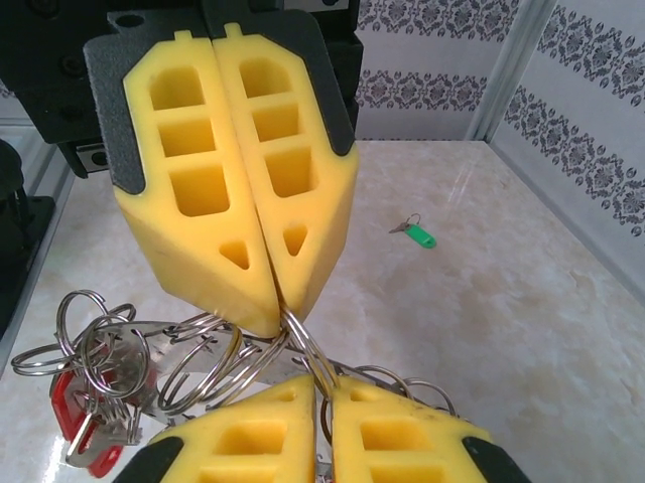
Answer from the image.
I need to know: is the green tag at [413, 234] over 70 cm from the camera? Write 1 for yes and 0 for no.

0

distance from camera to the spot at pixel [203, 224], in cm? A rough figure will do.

8 cm

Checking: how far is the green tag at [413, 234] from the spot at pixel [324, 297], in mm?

170 mm

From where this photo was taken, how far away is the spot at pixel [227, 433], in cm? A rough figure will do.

7 cm

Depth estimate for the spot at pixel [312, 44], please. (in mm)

92 mm

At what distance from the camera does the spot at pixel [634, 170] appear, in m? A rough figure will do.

0.54 m

